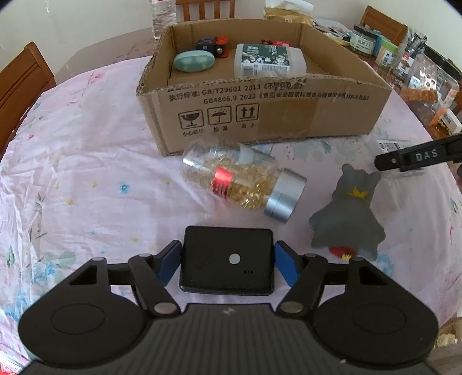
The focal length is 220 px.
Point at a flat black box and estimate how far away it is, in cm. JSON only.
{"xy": [227, 256], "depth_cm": 13.9}
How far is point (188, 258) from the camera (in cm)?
13.9
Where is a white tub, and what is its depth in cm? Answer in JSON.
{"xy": [268, 58], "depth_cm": 20.3}
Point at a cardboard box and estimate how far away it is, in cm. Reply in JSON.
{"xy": [260, 115], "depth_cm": 17.8}
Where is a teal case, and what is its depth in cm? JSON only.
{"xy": [194, 61], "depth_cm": 25.6}
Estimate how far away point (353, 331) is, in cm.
4.3
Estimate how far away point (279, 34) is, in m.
0.304
